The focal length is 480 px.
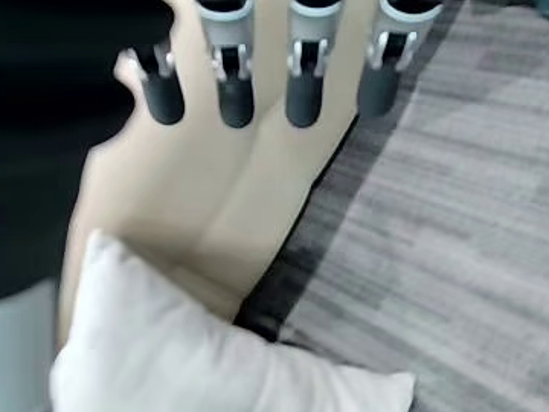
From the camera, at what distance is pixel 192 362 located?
411 millimetres

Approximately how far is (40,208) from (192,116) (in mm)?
429

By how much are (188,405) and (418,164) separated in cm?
45.9

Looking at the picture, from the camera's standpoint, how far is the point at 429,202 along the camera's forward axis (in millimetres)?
659

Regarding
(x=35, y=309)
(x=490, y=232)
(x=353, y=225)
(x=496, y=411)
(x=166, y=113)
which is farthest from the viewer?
(x=353, y=225)

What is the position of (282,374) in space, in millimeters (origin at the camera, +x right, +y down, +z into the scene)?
(8, 162, 463)

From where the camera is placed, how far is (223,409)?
41.3 cm

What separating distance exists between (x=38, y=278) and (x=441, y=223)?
2.062ft

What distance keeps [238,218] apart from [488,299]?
0.314m

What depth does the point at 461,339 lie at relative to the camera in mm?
574

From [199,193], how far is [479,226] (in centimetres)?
35.8

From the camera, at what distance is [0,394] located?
0.213ft

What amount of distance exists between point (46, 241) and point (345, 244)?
2.131 feet

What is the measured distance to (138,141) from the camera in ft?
1.466

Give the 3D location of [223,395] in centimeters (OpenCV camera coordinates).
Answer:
(-4.4, 16.3, 41.6)

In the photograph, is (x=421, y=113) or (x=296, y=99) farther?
(x=421, y=113)

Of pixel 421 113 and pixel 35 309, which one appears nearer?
pixel 35 309

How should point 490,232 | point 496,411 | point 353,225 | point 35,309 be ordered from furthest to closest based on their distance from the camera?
1. point 353,225
2. point 490,232
3. point 496,411
4. point 35,309

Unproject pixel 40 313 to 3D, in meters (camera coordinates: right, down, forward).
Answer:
(-0.032, 0.015, 0.067)

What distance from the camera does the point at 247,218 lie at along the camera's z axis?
589 mm

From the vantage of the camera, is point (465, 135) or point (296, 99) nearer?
point (296, 99)

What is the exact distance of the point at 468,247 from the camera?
61.0 centimetres

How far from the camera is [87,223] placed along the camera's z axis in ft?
1.453
